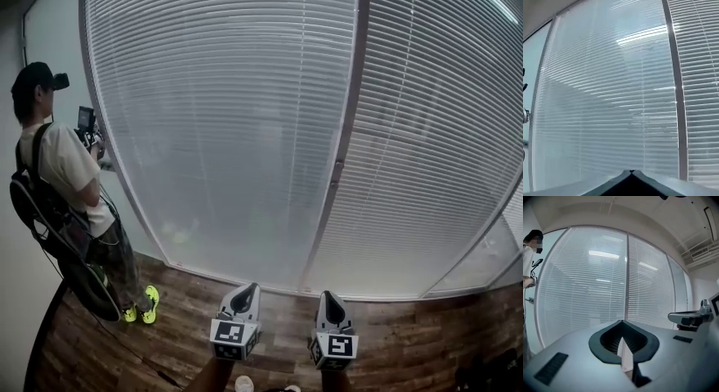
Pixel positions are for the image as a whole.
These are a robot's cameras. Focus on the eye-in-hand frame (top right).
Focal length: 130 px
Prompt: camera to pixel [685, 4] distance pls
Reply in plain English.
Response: The scene depth at pixel [685, 4] is 68.0 cm.

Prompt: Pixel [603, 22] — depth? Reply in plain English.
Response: In camera coordinates, pixel [603, 22] has a depth of 96.3 cm.

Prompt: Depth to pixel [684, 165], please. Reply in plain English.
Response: The z-distance from the camera to pixel [684, 165] is 47.9 cm.

